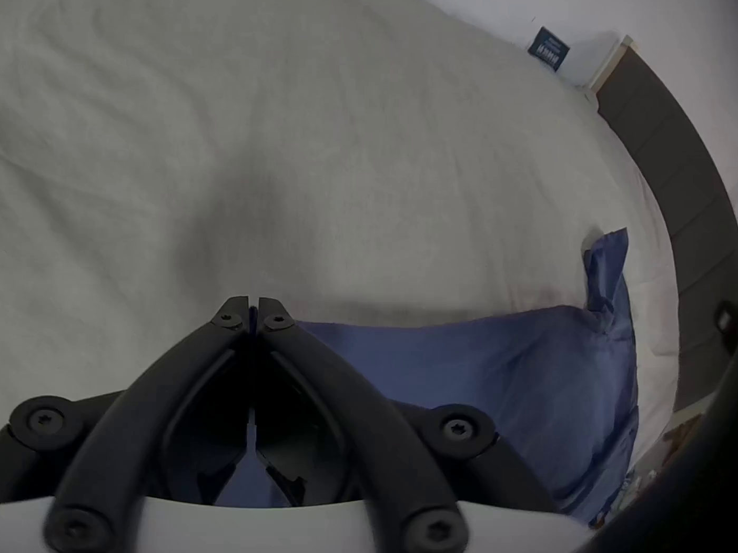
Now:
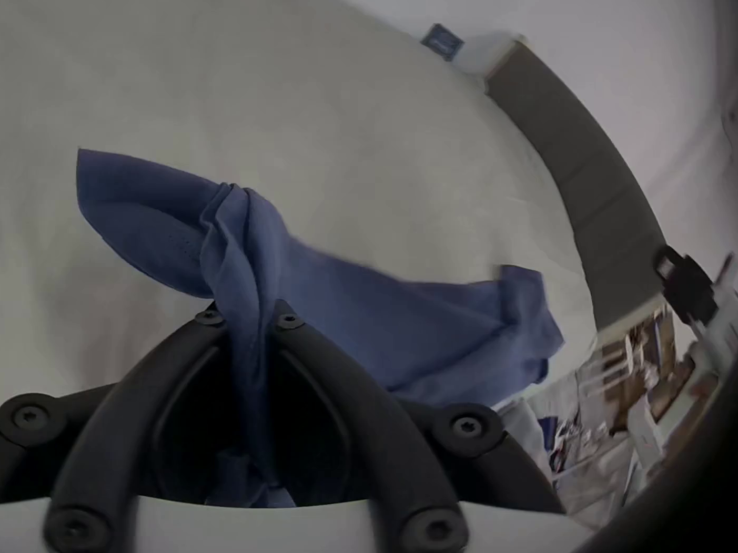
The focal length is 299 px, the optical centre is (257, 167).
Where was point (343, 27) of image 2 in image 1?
[457, 61]
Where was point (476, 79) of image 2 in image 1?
[585, 92]
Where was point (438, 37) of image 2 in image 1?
[544, 44]
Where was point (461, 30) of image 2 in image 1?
[566, 34]
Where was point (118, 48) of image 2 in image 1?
[130, 215]
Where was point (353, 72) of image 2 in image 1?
[489, 159]
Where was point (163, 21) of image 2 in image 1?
[205, 126]
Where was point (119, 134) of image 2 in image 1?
hidden
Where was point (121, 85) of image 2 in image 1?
[139, 312]
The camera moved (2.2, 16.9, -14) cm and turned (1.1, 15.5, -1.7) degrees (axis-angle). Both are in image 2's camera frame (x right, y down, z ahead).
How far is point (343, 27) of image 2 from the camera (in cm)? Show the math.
Match in image 1: (457, 61)
Lens distortion: too large to triangulate
Depth ~ 65.2 cm
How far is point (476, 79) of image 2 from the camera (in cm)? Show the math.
Match in image 1: (585, 92)
Lens distortion: too large to triangulate
Depth ~ 106.2 cm
